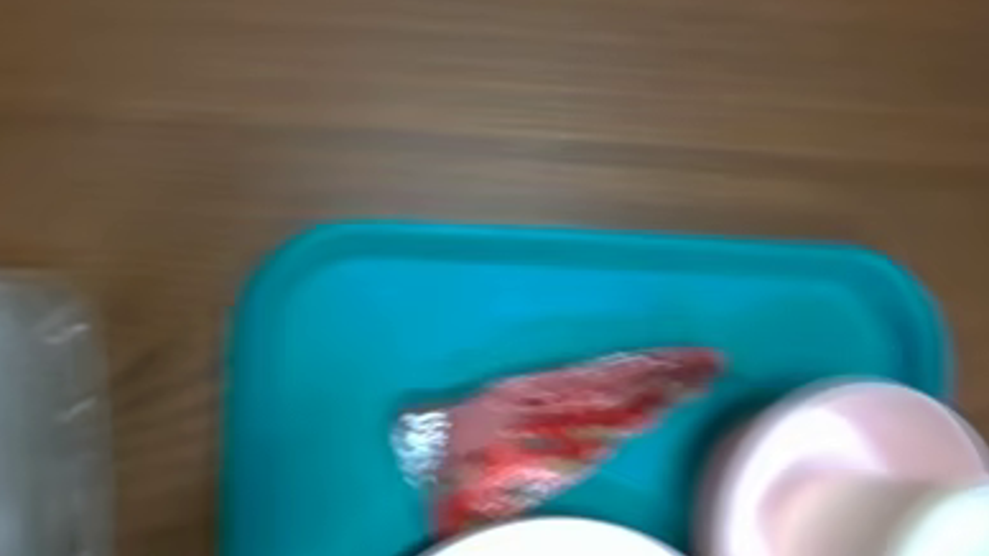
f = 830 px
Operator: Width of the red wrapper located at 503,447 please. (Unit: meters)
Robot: 0.044
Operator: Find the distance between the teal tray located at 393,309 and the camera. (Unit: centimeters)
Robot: 33.8
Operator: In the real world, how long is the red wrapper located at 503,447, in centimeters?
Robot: 13.1
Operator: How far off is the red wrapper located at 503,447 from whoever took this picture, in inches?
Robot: 13.3
